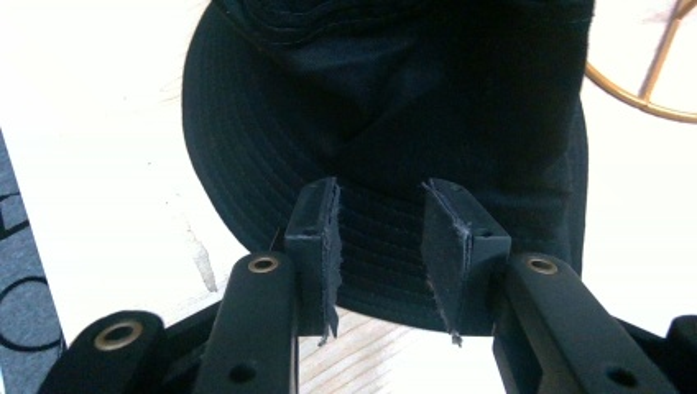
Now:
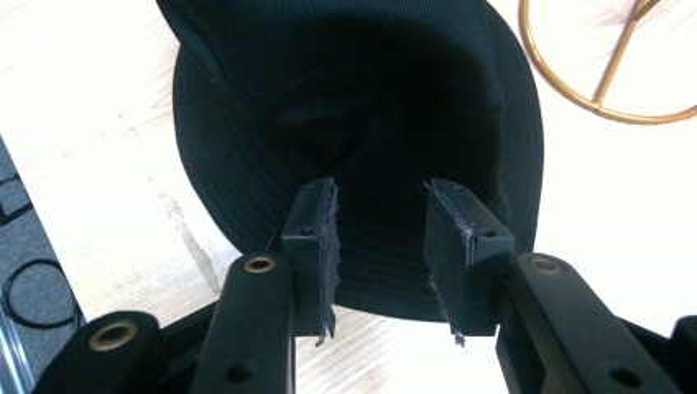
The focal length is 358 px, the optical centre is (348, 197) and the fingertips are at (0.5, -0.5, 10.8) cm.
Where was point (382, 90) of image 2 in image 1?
[423, 30]
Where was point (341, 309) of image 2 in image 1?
[344, 309]
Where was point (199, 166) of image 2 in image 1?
[204, 147]
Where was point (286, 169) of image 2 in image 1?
[300, 148]
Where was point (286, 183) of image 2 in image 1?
[299, 163]
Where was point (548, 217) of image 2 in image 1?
[592, 216]
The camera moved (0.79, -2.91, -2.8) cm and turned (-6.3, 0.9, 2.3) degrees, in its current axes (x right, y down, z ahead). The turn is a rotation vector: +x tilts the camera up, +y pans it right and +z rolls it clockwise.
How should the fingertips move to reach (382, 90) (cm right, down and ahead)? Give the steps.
In image 1: (423, 30)
Lens distortion: small
With the camera's turn undone = (423, 30) rotated by (6.3, -0.9, -2.3) degrees = (414, -23)
Parallax in y = -23 - 90 = -113 px
Pixels from centre = -23 - 197 = -220 px
Depth = (focal length × move down - pixels from centre × move ahead) / parallax = (358 × (-2.91) - (-220) × (-2.8)) / (-113) = (-1041.78 - 616) / (-113) = -1657.78 / (-113) = 14.7 cm
Right of the camera = (x - centre x) × depth / focal length = (382 - 348) × 14.7 / 358 = 1.4 cm
Down from the camera = (y - centre y) × depth / focal length = (90 - 197) × 14.7 / 358 = -4.4 cm
From the fingertips = (right, down, depth) - fingertips = (1.4, -4.4, 14.7) - (0.5, -0.5, 10.8) = (0.9, -3.9, 3.9) cm
Between the fingers? no
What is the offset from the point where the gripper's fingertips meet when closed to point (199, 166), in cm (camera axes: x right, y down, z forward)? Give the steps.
In image 1: (204, 147)
Lens distortion: small
With the camera's turn undone = (204, 147) rotated by (6.3, -0.9, -2.3) degrees = (192, 112)
Parallax in y = 112 - 166 = -54 px
Pixels from centre = 112 - 197 = -85 px
Depth = (focal length × move down - pixels from centre × move ahead) / parallax = (358 × (-2.91) - (-85) × (-2.8)) / (-54) = (-1041.78 - 238) / (-54) = -1279.78 / (-54) = 23.7 cm
Right of the camera = (x - centre x) × depth / focal length = (199 - 348) × 23.7 / 358 = -9.9 cm
Down from the camera = (y - centre y) × depth / focal length = (166 - 197) × 23.7 / 358 = -2.1 cm
From the fingertips = (right, down, depth) - fingertips = (-9.9, -2.1, 23.7) - (0.5, -0.5, 10.8) = (-10.4, -1.6, 12.9) cm
Between the fingers? no
